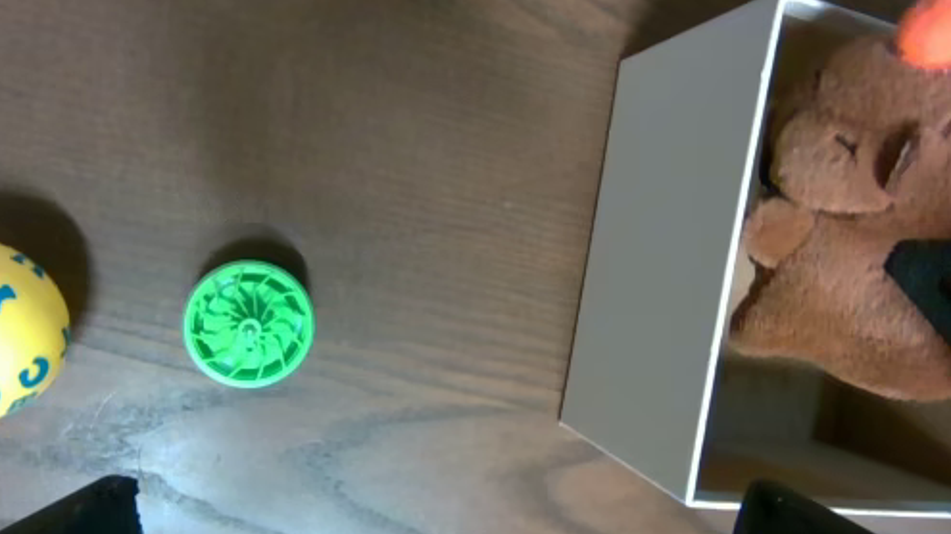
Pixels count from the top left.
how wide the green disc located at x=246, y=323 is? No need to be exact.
5 cm.
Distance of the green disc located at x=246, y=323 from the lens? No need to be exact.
25 cm.
